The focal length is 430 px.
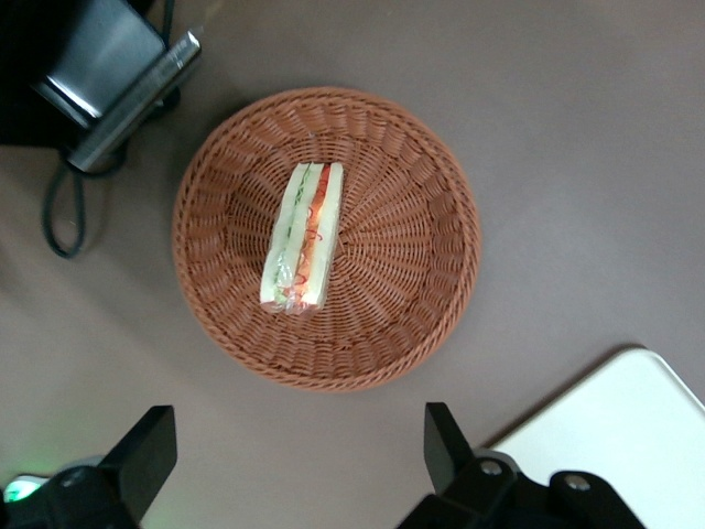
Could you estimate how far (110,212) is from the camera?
1.527ft

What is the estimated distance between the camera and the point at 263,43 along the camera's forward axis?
41.7 cm

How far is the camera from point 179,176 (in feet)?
1.48

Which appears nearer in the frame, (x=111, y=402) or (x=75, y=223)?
(x=75, y=223)

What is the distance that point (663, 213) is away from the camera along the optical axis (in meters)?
0.43

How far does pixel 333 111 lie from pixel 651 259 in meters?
0.36

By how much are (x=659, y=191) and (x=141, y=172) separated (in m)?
0.54

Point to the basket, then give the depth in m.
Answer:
(441, 237), 0.426 m

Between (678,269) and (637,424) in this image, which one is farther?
(637,424)

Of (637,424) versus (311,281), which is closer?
(311,281)

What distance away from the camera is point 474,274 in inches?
15.82

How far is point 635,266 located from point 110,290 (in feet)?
1.90

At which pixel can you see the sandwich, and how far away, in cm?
[303,234], 36.8 cm

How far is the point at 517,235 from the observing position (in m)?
0.45

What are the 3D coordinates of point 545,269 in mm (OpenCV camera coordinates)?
(203, -1, 454)

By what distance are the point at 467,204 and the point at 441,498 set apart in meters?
0.33

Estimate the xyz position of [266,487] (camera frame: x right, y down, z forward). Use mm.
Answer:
(-114, 276, 539)

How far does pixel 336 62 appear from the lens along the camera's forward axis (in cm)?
41.7

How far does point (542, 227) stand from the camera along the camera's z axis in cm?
44.4

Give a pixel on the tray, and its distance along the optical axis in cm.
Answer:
(617,424), 48.9 cm
